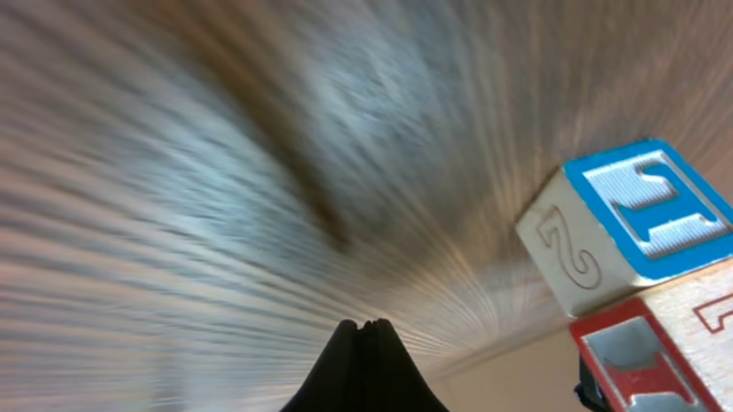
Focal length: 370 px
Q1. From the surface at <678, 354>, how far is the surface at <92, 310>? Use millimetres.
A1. approx 111 millimetres

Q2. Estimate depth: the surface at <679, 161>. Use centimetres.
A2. Looks like 8.3 centimetres.

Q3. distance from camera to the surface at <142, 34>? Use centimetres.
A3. Around 3.4 centimetres.

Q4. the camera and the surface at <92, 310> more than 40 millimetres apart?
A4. Yep.

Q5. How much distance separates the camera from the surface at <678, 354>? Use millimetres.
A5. I'd estimate 65 millimetres.

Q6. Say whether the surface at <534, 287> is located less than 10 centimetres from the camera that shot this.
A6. Nope.

